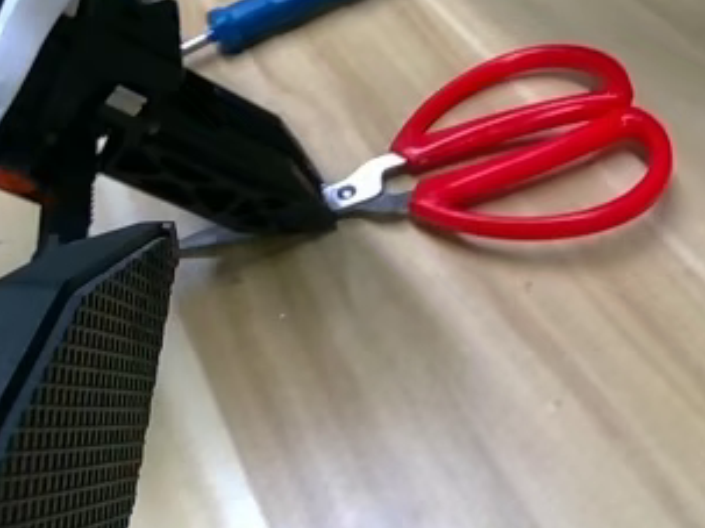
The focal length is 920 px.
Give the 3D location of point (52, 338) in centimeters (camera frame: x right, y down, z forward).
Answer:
(-2.4, 0.6, 7.6)

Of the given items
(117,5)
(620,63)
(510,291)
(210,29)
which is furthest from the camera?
(210,29)

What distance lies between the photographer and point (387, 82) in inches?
13.29

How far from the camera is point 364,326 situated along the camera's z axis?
26.8 centimetres

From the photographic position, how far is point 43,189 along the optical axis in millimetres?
238

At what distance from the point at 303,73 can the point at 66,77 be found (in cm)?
14.1

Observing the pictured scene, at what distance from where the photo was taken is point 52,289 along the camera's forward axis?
0.081m

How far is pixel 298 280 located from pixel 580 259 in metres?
0.085

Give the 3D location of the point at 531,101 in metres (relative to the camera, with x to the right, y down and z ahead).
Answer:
(0.063, -0.057, 0.316)

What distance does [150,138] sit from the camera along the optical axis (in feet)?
0.790

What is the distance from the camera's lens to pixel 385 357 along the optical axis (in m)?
0.261

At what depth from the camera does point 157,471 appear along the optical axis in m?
0.251

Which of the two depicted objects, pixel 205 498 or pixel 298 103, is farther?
pixel 298 103

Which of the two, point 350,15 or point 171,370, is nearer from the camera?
point 171,370

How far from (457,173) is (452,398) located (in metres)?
0.075

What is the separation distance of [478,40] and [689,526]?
0.196 m

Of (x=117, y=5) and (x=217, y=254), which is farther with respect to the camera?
(x=217, y=254)

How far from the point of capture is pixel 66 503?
77mm

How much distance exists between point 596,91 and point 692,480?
133mm

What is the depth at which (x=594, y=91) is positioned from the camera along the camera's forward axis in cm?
30.3

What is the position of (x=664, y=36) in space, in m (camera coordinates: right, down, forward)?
(0.115, -0.084, 0.327)

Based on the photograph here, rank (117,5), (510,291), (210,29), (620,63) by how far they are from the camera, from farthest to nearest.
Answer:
(210,29), (620,63), (510,291), (117,5)
